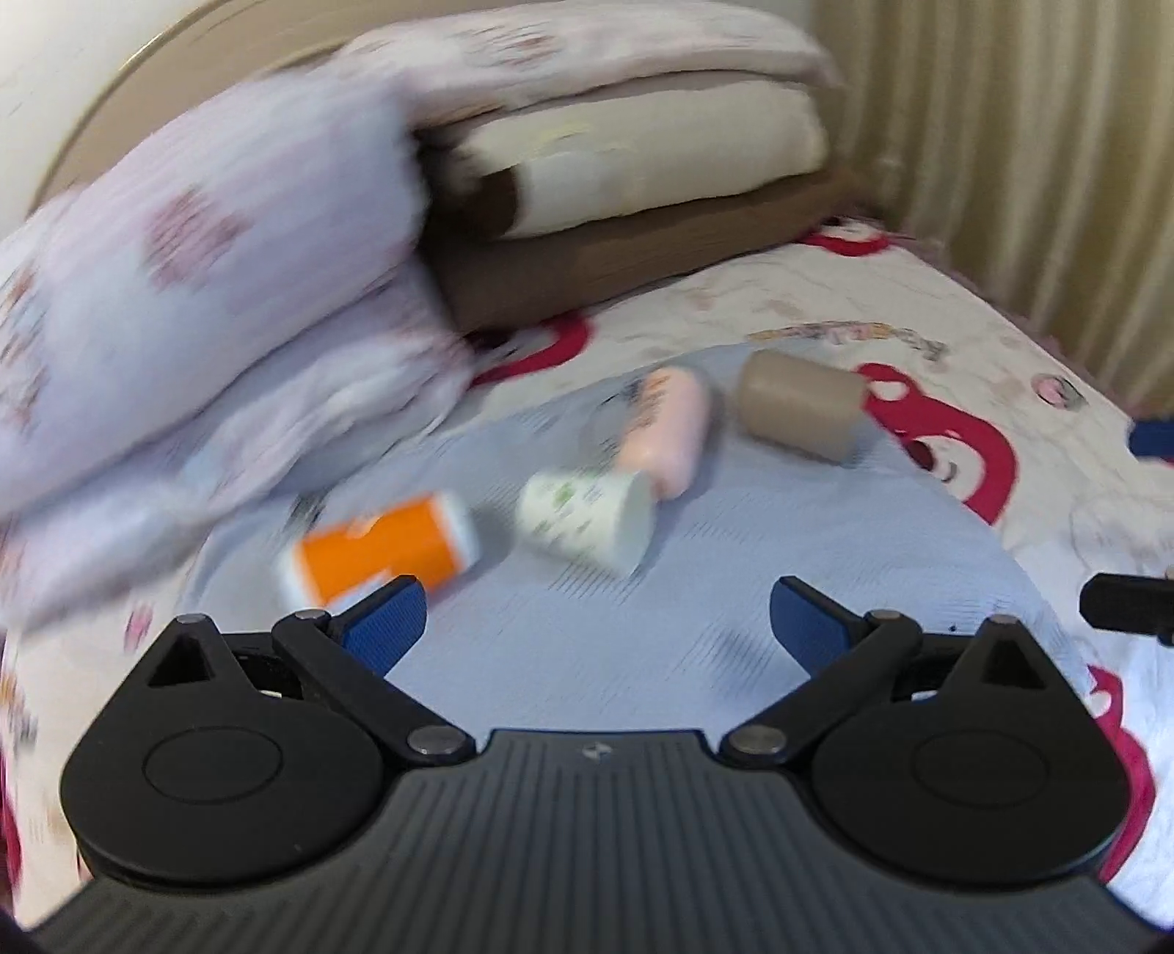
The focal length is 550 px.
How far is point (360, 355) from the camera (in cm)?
41.7
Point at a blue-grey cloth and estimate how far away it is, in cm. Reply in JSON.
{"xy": [536, 641], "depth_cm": 33.8}
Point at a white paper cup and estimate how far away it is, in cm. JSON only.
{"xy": [588, 518], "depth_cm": 33.5}
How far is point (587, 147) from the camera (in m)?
0.480
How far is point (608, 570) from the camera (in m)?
0.343
